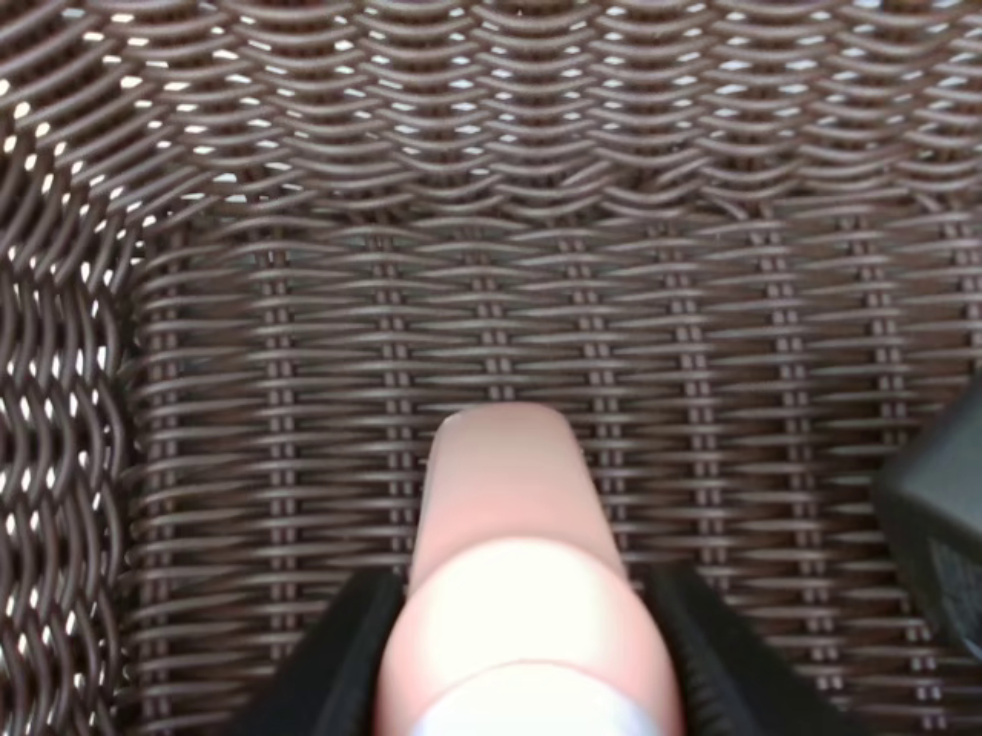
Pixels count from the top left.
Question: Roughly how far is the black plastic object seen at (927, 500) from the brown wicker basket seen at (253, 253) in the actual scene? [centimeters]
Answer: 14.1

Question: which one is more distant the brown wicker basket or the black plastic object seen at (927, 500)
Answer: brown wicker basket

